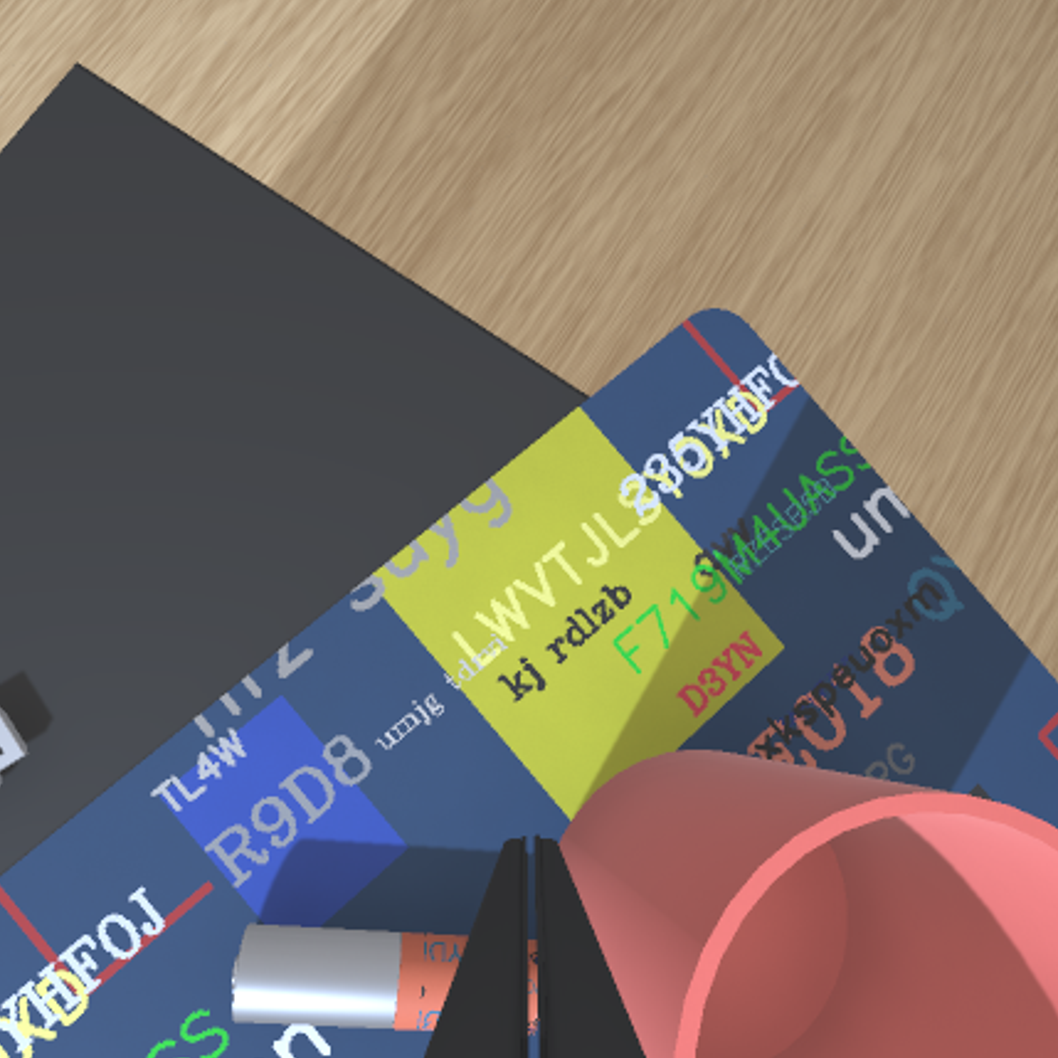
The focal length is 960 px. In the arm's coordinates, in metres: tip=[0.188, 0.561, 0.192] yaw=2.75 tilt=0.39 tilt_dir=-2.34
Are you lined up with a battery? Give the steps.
Battery: pixel (351, 977)
Where the gripper would land: (466, 782)
Error right in the picture ≈ -0.029 m
Error up in the picture ≈ -0.040 m
Picture right, in the arm's axes = (cos(yaw), sin(yaw)) = (cos(2.75), sin(2.75)) = (-0.924, 0.382)
Picture up, in the arm's axes = (-sin(yaw), cos(yaw)) = (-0.382, -0.924)
Move = error right × picture right + error up × picture up = -0.029 × (-0.924, 0.382) + (-0.040) × (-0.382, -0.924) = (0.042, 0.026) m
New position = tip + move = (0.188, 0.561) + (0.042, 0.026) = (0.230, 0.587) m
Distance to move = √(0.042² + 0.026²) = 0.049 m
Lined up (within 0.02 m)? 0.049 ≥ 0.02, so no
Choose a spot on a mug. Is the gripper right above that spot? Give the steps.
Mug: pixel (876, 958)
Where the gripper would land: (466, 782)
Error right in the picture ≈ 0.099 m
Error up in the picture ≈ -0.043 m
Picture right, in the arm's axes = (cos(yaw), sin(yaw)) = (cos(2.75), sin(2.75)) = (-0.924, 0.382)
Picture up, in the arm's axes = (-sin(yaw), cos(yaw)) = (-0.382, -0.924)
Move = error right × picture right + error up × picture up = 0.099 × (-0.924, 0.382) + (-0.043) × (-0.382, -0.924) = (-0.075, 0.078) m
New position = tip + move = (0.188, 0.561) + (-0.075, 0.078) = (0.113, 0.639) m
Distance to move = √((-0.075)² + 0.078²) = 0.108 m
Lined up (within 0.02 m)? 0.108 ≥ 0.02, so no
